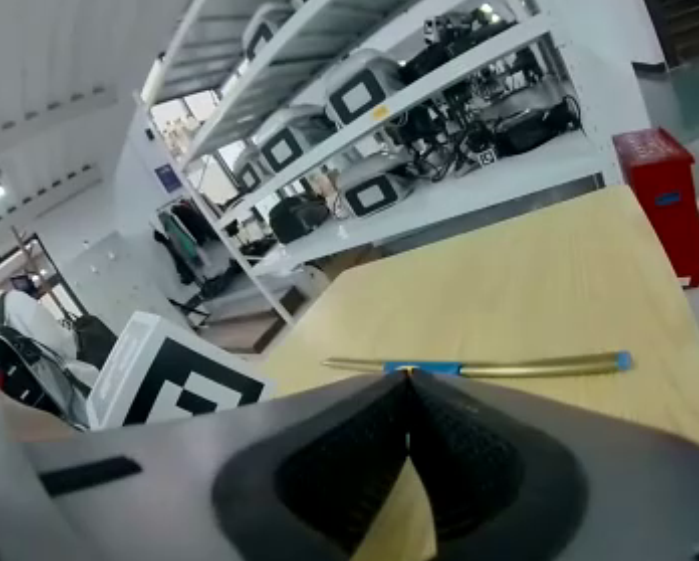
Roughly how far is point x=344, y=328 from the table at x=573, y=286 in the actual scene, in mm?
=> 332 millimetres
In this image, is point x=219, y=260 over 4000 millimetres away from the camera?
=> yes
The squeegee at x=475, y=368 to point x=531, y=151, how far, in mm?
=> 1010 millimetres
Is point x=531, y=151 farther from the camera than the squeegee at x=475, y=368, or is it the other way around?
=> point x=531, y=151
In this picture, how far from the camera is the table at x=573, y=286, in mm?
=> 246 millimetres
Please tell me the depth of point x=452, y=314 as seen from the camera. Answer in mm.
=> 344 millimetres
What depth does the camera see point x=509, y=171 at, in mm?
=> 889 millimetres
